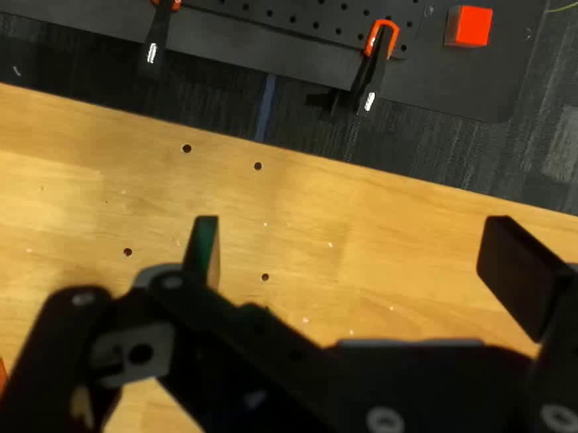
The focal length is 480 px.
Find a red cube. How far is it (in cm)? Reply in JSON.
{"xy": [469, 25], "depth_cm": 54.6}
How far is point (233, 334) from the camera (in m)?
0.088
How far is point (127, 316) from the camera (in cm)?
10.9
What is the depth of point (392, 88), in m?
0.561
